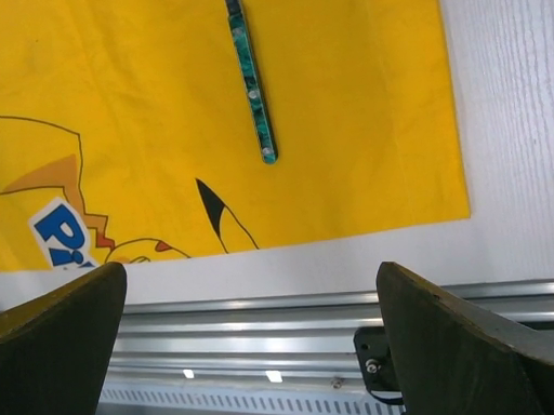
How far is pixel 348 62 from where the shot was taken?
30.4 centimetres

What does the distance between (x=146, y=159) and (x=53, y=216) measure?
0.154 m

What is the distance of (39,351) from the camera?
0.088 m

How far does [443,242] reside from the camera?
1.124 ft

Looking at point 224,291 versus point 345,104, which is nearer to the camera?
point 345,104

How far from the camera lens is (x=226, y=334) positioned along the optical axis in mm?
456

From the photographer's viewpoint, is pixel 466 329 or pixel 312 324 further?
pixel 312 324

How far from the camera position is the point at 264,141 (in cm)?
34.1

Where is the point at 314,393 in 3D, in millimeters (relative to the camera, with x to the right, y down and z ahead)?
(39, 197, 447)

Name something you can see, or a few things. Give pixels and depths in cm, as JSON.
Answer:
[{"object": "spoon", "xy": [243, 64], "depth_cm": 32.0}, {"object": "rail", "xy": [273, 313], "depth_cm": 42.7}, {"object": "cloth", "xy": [131, 76], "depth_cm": 35.7}]

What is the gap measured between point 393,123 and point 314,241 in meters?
0.122

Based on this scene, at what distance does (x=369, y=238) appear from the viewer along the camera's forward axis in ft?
1.178

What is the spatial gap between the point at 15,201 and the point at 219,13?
32.4 centimetres

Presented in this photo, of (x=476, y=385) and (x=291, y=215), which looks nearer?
(x=476, y=385)

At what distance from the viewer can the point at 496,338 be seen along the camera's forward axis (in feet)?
0.273

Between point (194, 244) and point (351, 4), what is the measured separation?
0.252m

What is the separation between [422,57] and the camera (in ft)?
0.949

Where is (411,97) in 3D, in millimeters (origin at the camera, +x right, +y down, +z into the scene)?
(95, -77, 302)
